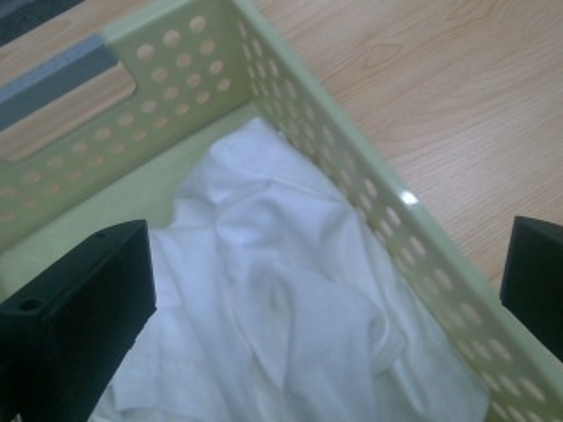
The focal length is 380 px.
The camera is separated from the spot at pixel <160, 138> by 0.240 m.
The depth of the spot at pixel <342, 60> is 0.259 m.
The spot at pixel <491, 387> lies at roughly 0.160 m from the camera.
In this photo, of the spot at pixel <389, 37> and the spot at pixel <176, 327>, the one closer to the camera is the spot at pixel <176, 327>.
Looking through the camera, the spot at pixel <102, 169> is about 0.234 m away.
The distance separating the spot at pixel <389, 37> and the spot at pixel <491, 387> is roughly 0.220 m.
